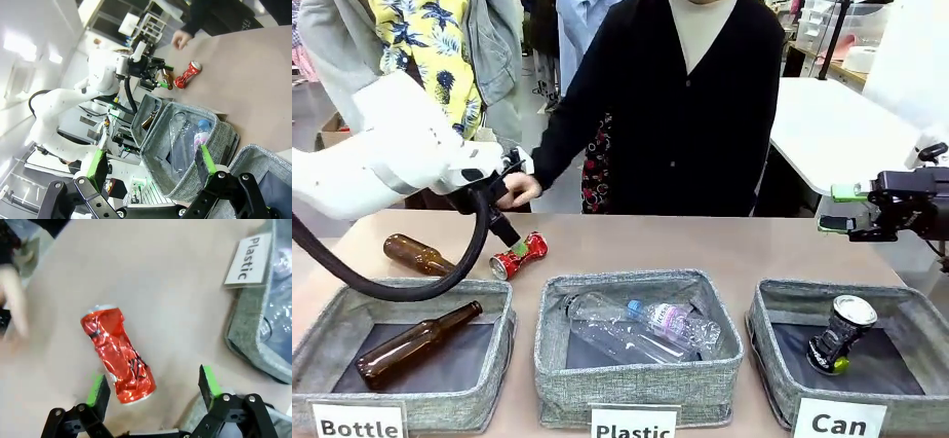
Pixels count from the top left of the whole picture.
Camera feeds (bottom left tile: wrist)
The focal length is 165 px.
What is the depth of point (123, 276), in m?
0.240
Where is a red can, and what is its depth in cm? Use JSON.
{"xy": [119, 355], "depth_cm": 19.7}
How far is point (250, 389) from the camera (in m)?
0.246
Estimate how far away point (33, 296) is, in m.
0.229
